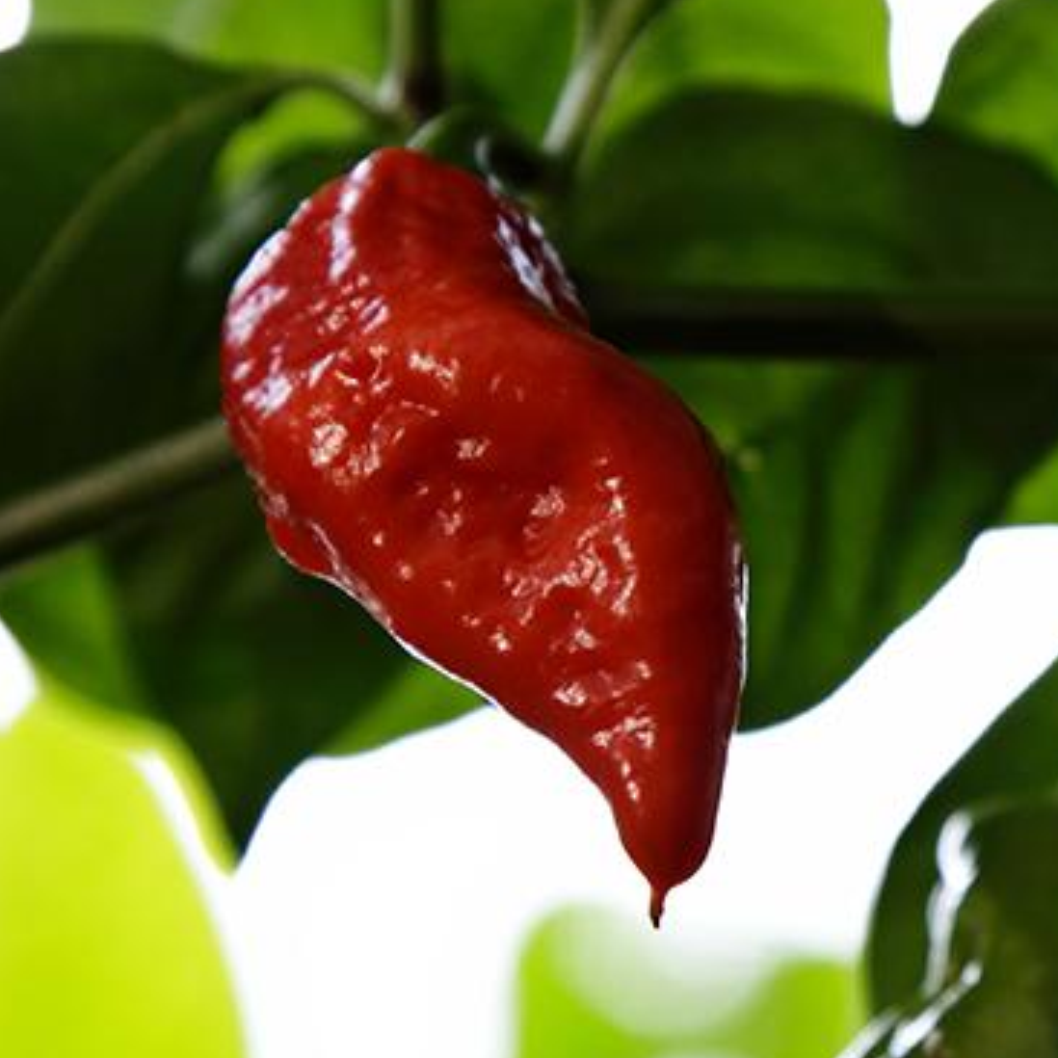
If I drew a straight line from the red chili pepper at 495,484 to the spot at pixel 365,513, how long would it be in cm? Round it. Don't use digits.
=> One centimetre.
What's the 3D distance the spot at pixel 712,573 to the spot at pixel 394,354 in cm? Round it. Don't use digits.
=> Three centimetres.
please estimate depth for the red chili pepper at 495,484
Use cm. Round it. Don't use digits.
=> Thirty-two centimetres.
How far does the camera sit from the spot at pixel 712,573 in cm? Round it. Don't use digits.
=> Thirty-one centimetres.
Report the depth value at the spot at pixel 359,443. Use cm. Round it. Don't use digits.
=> Thirty-three centimetres.
